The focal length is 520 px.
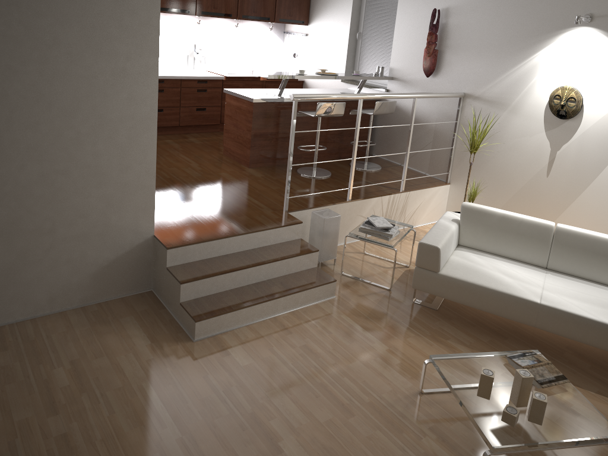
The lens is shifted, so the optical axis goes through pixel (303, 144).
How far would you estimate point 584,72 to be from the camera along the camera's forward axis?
15.4 feet

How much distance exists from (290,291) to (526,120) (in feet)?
9.77

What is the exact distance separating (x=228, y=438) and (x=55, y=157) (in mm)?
1989

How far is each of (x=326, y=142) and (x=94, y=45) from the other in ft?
11.6

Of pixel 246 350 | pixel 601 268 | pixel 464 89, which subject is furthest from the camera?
pixel 464 89

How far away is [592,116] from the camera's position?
4.68 meters

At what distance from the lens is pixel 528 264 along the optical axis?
13.5 ft

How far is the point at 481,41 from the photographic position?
5530mm

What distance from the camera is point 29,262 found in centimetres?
341

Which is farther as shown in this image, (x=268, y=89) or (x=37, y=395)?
(x=268, y=89)

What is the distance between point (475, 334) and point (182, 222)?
2387 mm

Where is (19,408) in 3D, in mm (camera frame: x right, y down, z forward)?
(-1490, 1385, 2727)

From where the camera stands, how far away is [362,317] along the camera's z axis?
153 inches

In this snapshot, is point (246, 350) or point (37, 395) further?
point (246, 350)

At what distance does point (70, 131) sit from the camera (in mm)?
3358

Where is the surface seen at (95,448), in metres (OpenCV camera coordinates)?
(-1.01, 1.48, 2.53)

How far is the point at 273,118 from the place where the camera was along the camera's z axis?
5.85m

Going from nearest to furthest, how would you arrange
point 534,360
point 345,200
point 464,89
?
point 534,360 < point 345,200 < point 464,89

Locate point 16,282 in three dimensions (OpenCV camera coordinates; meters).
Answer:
(-1.87, 0.90, 3.39)

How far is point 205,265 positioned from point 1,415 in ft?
4.91

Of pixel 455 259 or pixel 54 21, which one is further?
pixel 455 259

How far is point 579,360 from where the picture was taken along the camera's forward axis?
3.61 metres

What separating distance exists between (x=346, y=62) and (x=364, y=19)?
0.63m
